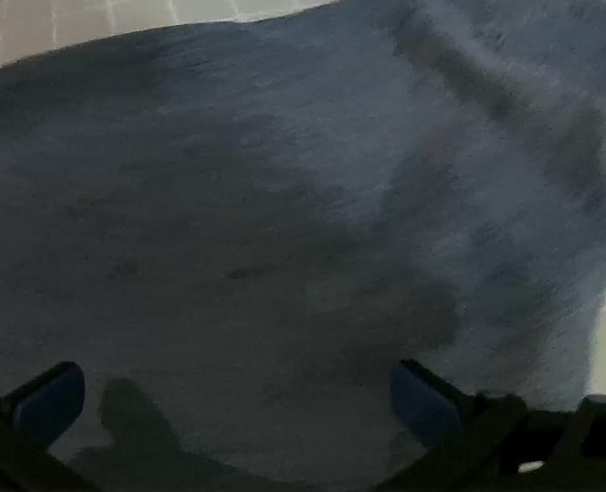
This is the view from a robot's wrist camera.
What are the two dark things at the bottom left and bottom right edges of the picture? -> Your gripper's fingers
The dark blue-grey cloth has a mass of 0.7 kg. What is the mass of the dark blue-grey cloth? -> 0.7 kg
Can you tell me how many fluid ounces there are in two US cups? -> There are 16 US fluid ounces in two US cups.
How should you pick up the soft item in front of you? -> Pinch a fold and lift gently
quick check: the spot at (246, 425) or the spot at (90, 197) closer to cam? Use a full sentence. -> Of the spot at (246, 425) and the spot at (90, 197), the camera is closer to the spot at (246, 425).
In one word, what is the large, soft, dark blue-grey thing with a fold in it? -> Fabric
